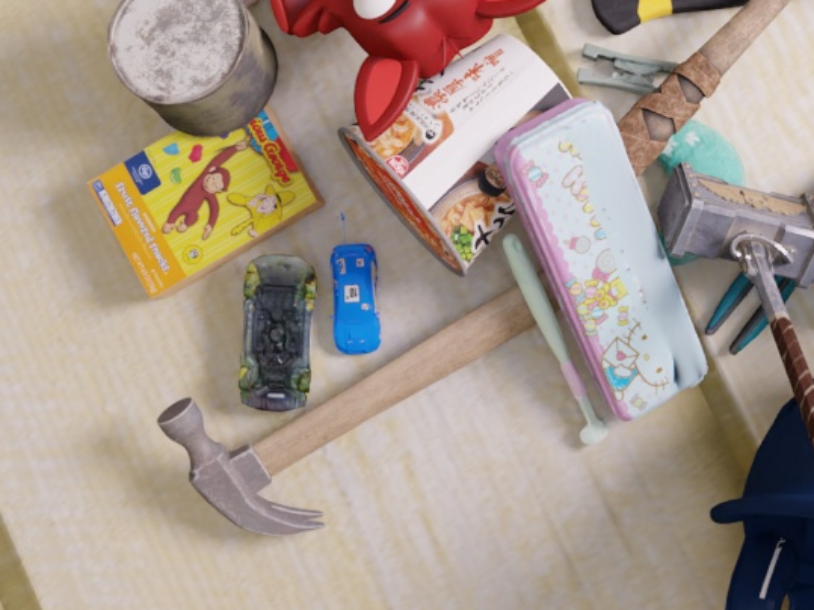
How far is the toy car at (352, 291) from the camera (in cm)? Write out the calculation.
Opposite edges: (350, 243), (357, 355)
Physical size ≈ 7.4 cm
Size in the image = √((357 - 350)² + (355 - 243)²) = 112 px
Focal length ≈ 1390 px
Distance = focal length · physical size / size in the image = 1390 · 7.4 / 112 = 91.8 cm
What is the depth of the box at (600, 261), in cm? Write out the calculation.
Opposite edges: (542, 114), (659, 406)
Physical size ≈ 19.7 cm
Size in the image = √((659 - 542)² + (406 - 114)²) = 315 px
Distance = focal length · physical size / size in the image = 1390 · 19.7 / 315 = 86.9 cm
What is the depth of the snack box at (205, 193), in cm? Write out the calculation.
Opposite edges: (118, 242), (288, 147)
Physical size ≈ 13.1 cm
Size in the image = √((288 - 118)² + (242 - 147)²) = 195 px
Distance = focal length · physical size / size in the image = 1390 · 13.1 / 195 = 93.4 cm
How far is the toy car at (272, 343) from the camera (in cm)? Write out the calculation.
Opposite edges: (281, 255), (273, 411)
Physical size ≈ 10.4 cm
Size in the image = √((281 - 273)² + (411 - 255)²) = 156 px
Distance = focal length · physical size / size in the image = 1390 · 10.4 / 156 = 92.7 cm
